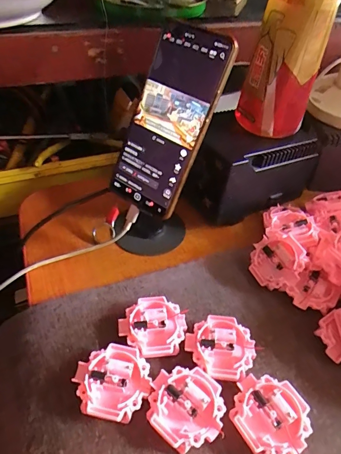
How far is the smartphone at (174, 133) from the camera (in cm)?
32.5
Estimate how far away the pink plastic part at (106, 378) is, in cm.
26.1
